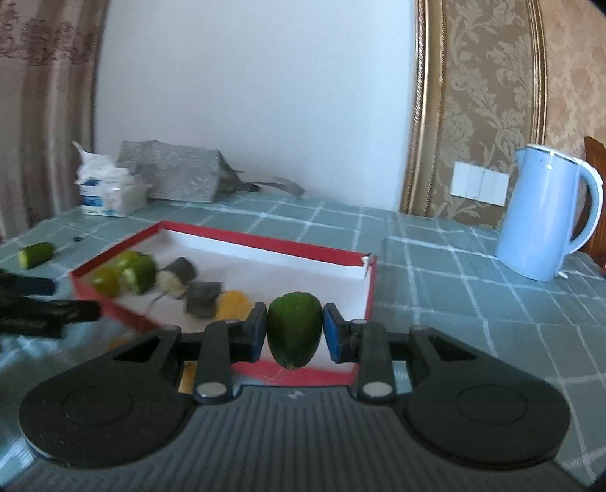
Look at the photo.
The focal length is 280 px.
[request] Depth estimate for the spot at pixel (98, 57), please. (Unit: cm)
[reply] around 80.2 cm
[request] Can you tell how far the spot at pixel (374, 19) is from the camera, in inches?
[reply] around 23.3 in
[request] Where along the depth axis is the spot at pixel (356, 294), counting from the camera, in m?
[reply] around 0.313 m
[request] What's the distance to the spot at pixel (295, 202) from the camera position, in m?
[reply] around 0.632 m
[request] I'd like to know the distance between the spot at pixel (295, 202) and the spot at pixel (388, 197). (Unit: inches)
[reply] around 12.1 in
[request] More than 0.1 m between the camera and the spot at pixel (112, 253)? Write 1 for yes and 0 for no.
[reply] 1
